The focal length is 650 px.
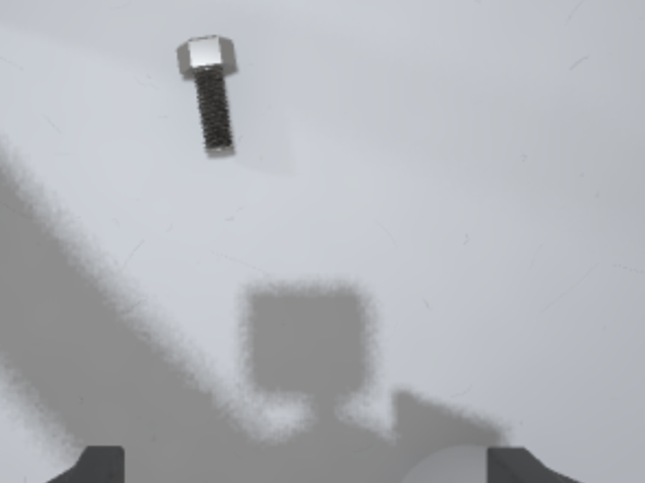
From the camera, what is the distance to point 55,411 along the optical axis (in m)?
0.328

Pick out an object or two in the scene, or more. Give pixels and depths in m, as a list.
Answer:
- bolt (208, 86): 0.307 m

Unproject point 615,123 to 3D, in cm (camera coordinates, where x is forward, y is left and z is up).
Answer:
(35.4, -14.9, 6.2)

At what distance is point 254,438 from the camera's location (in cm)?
34.3

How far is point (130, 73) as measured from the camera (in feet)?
1.045

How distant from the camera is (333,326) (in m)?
0.343

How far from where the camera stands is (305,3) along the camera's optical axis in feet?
1.075

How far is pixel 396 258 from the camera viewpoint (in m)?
0.345

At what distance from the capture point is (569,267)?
1.172 ft

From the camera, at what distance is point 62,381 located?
32.7cm

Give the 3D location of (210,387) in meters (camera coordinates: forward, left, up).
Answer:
(0.338, 0.059, -0.076)
